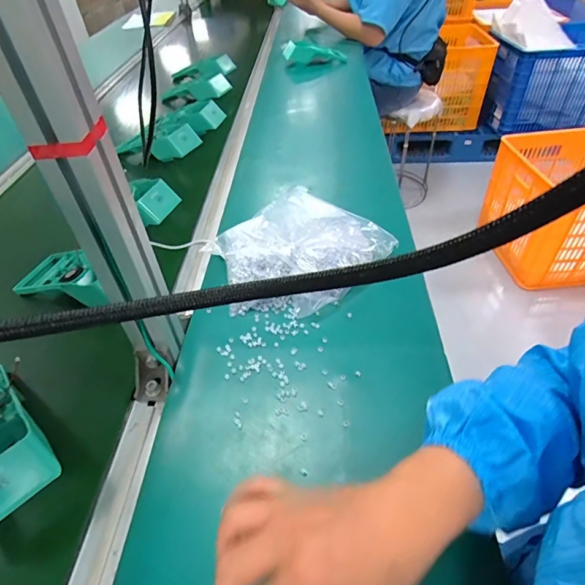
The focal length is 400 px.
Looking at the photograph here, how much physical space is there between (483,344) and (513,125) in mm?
1496

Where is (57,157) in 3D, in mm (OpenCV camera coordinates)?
(-163, -94, 282)

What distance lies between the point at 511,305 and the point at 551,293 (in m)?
0.21

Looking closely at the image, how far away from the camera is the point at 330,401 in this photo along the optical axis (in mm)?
416

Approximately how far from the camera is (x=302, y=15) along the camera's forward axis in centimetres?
163.0

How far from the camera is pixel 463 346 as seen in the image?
1264 mm

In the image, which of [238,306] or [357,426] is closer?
[357,426]

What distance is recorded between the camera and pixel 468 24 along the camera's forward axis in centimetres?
222.0

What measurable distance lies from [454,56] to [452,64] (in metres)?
0.04

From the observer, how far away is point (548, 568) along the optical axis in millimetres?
215

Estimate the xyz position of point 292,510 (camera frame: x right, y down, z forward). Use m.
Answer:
(0.000, 0.136, 0.252)

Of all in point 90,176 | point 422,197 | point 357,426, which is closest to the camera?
point 90,176

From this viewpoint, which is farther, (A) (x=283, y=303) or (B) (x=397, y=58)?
(B) (x=397, y=58)

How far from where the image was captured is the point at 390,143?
2267mm

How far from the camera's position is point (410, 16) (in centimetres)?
143.4

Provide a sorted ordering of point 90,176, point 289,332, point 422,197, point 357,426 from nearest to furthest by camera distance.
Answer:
point 90,176
point 357,426
point 289,332
point 422,197

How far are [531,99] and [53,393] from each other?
2416 millimetres

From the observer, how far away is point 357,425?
1.297 feet

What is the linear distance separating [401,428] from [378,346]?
10.0cm

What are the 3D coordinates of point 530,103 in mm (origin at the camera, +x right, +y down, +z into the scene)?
(1205, -959, 2051)

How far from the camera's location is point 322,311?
0.51 meters

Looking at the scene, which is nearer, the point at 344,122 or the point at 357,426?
the point at 357,426

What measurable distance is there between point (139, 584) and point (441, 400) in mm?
285
